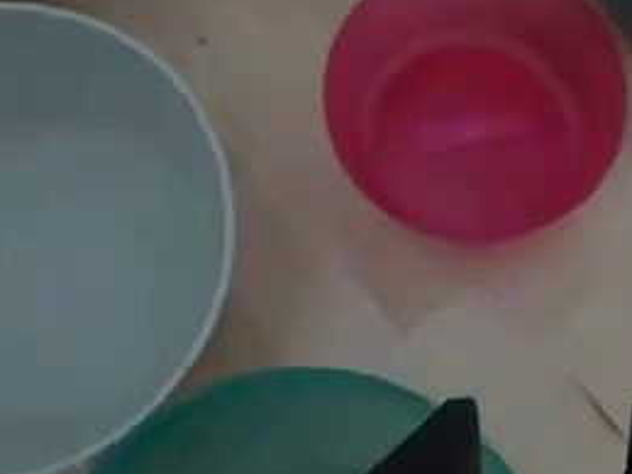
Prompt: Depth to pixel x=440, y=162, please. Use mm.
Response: About 348 millimeters

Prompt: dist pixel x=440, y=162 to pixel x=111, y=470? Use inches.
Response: About 7.1 inches

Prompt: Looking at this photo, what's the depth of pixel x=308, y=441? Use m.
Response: About 0.286 meters

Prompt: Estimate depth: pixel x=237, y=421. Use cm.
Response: About 27.9 centimeters

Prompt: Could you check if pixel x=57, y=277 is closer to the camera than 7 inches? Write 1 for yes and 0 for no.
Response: 0

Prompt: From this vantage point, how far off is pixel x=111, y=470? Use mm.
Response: About 265 millimeters

